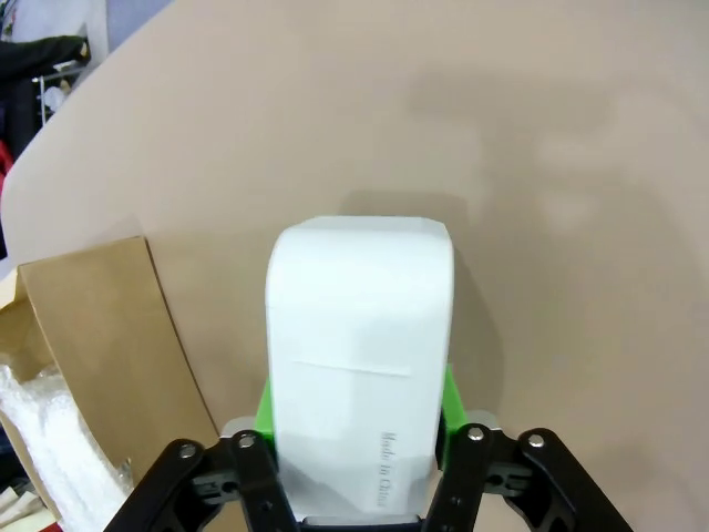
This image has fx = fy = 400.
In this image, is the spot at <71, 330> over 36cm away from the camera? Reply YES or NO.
NO

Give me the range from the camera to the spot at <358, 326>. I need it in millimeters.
96

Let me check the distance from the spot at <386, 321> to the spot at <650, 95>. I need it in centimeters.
13.5

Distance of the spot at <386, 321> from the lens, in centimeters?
9.5

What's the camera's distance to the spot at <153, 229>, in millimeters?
216

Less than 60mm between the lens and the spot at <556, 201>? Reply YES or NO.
NO

